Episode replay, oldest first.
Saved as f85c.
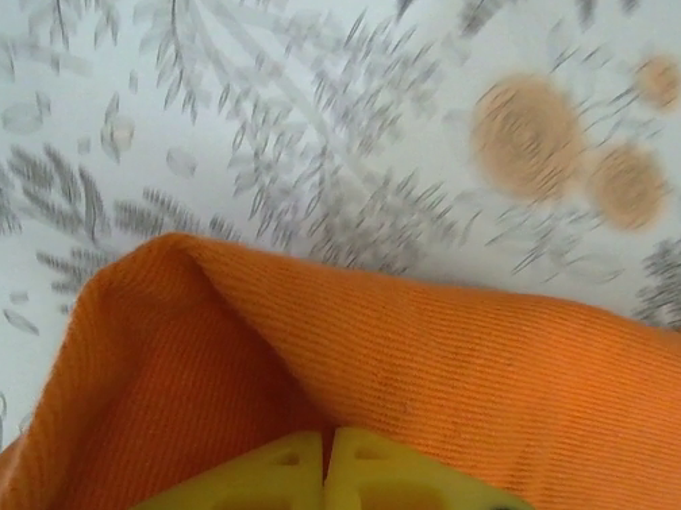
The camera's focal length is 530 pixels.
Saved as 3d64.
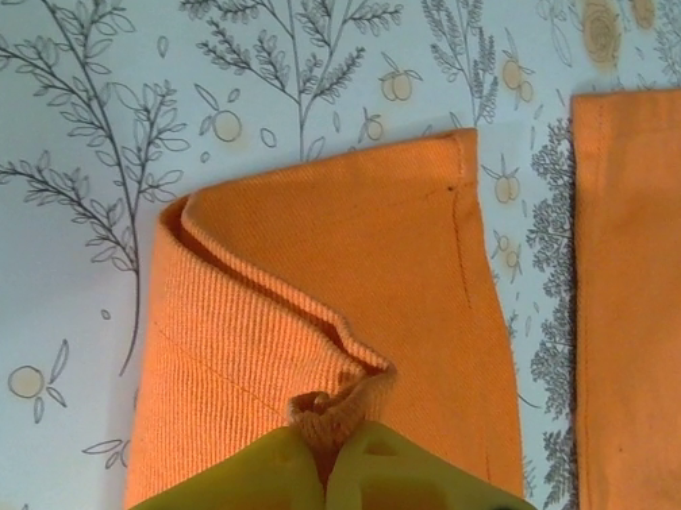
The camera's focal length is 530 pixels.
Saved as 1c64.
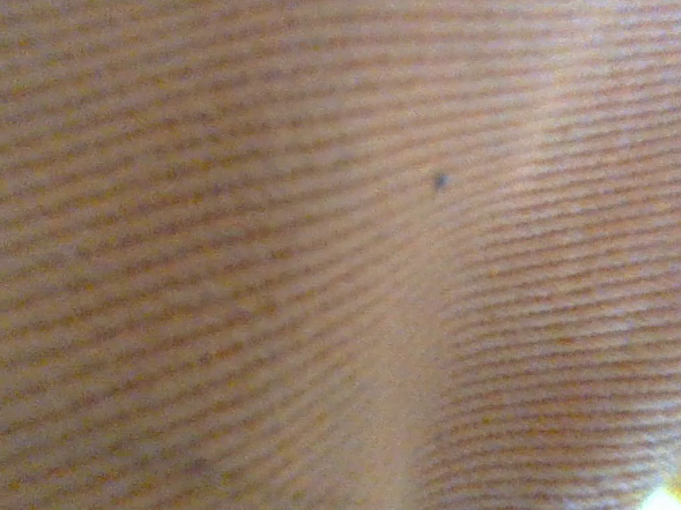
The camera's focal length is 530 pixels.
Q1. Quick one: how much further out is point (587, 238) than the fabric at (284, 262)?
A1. 2.2 centimetres

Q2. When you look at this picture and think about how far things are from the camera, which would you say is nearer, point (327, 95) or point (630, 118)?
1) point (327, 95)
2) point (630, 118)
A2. 1)

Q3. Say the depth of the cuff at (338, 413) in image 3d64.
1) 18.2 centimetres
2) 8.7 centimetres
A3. 2)

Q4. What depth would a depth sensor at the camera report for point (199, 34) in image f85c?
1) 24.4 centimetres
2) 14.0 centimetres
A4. 2)

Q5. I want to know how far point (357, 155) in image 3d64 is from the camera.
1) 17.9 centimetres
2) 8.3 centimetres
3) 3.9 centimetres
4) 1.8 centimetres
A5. 1)

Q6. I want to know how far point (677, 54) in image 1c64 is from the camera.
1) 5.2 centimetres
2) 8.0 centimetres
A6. 2)

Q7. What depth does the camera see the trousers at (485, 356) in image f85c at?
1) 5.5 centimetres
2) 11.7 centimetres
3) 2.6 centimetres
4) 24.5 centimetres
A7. 2)

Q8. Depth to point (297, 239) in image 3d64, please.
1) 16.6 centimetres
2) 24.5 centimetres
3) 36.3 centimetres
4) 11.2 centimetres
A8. 1)

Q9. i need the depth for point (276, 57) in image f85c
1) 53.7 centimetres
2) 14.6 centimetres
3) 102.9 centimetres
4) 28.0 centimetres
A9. 2)

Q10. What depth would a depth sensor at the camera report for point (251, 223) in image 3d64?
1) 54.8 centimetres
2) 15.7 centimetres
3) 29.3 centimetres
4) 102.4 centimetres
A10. 2)

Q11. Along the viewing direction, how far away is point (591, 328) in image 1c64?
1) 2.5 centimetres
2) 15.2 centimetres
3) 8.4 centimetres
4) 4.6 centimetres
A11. 3)

